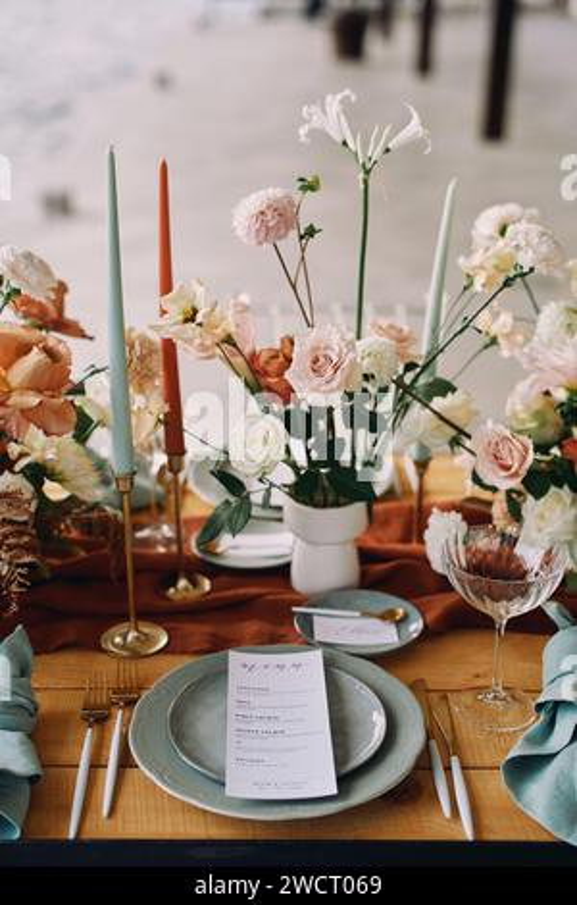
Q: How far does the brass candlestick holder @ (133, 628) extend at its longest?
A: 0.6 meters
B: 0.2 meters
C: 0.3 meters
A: B
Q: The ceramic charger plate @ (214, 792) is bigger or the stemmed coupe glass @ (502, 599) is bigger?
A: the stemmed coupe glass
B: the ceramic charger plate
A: B
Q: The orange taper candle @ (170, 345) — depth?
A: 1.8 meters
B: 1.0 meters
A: A
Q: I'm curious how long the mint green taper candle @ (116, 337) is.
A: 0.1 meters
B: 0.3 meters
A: B
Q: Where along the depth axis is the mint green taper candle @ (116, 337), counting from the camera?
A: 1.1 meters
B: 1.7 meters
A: B
